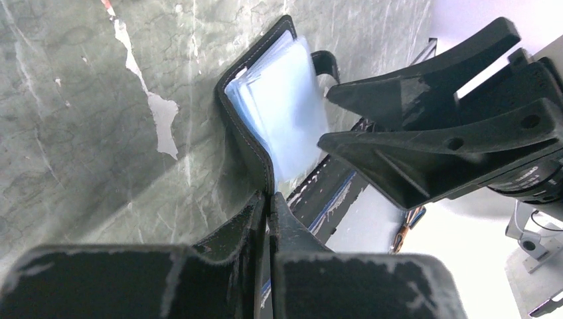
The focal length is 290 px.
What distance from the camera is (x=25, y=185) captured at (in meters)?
0.111

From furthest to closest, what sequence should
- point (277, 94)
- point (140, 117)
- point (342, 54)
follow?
point (342, 54) > point (277, 94) > point (140, 117)

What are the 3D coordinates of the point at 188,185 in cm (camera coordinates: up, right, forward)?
(-1.5, -5.7, 17.6)

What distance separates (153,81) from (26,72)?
1.94 inches

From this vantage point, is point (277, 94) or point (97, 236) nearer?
point (97, 236)

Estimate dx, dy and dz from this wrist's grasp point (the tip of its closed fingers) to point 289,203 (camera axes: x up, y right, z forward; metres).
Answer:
(-0.023, 0.015, 0.131)

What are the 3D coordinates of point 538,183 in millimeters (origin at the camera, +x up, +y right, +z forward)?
(-14, 169, 186)

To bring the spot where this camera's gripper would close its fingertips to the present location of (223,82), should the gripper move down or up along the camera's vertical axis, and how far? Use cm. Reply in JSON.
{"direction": "up", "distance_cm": 6.6}

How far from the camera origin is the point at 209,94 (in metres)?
0.172

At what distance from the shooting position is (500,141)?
5.52 inches

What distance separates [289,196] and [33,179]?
0.652 ft

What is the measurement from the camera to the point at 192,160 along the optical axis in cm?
17.4

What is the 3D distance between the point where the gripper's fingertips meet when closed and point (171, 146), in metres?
0.062

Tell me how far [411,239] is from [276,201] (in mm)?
955

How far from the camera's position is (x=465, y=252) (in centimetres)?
93.1

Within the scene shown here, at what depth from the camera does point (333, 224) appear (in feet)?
1.243

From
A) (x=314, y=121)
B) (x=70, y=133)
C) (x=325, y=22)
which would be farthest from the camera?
(x=325, y=22)

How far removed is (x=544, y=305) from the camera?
55.6cm

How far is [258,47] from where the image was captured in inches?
7.54

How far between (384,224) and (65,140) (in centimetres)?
64.6

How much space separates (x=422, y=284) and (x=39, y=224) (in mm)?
146

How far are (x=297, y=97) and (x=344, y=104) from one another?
44 mm

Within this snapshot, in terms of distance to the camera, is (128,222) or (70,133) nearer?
(70,133)

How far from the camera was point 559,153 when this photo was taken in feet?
0.445

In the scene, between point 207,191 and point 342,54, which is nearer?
point 207,191

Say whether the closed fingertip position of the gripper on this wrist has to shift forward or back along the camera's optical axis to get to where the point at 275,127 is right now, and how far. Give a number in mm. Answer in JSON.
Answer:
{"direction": "forward", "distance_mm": 52}

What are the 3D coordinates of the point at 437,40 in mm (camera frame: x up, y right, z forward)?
(269, 350, 633)
